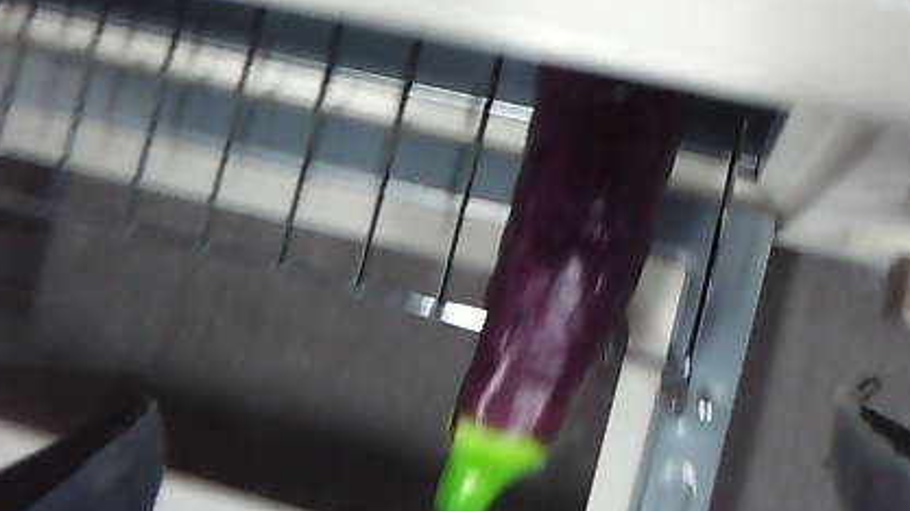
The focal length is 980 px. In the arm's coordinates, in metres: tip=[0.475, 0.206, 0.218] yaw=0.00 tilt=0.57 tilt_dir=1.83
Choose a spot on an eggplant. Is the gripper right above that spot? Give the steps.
Eggplant: at (603, 134)
Spot straight below the gripper: (568, 419)
Error right in the picture ≈ 0.009 m
Error up in the picture ≈ 0.063 m
Picture right, in the arm's axes = (cos(yaw), sin(yaw)) = (cos(0.00), sin(0.00)) = (1.000, 0.000)
Picture up, in the arm's axes = (-sin(yaw), cos(yaw)) = (0.000, 1.000)
Move = error right · picture right + error up · picture up = 0.009 · (1.000, 0.000) + 0.063 · (0.000, 1.000) = (0.009, 0.063) m
Target = tip + move = (0.475, 0.206) + (0.009, 0.063) = (0.484, 0.269) m
Length of the move = √(0.009² + 0.063²) = 0.064 m
Lined up (within 0.02 m)? 0.064 ≥ 0.02, so no
